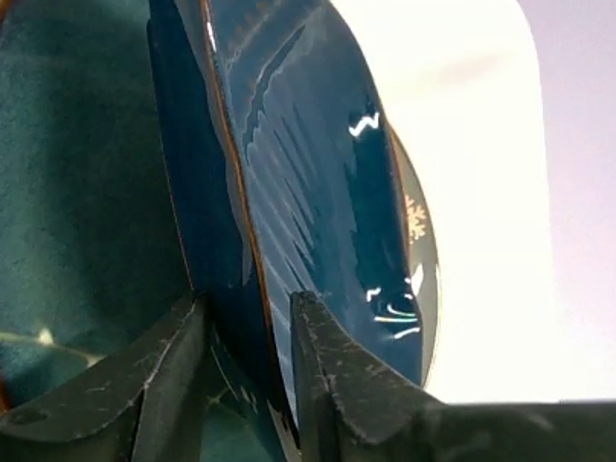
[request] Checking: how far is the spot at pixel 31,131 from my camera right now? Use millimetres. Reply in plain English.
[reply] Looks like 136mm.
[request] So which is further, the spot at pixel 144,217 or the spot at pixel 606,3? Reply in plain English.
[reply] The farther one is the spot at pixel 606,3.
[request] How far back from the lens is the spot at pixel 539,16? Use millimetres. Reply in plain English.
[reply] Looks like 454mm.
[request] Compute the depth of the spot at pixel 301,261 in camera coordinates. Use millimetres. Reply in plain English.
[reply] It's roughly 169mm from the lens.
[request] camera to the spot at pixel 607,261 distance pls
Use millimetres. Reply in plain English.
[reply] Roughly 458mm from the viewpoint.
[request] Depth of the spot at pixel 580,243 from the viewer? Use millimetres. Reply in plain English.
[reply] Roughly 467mm.
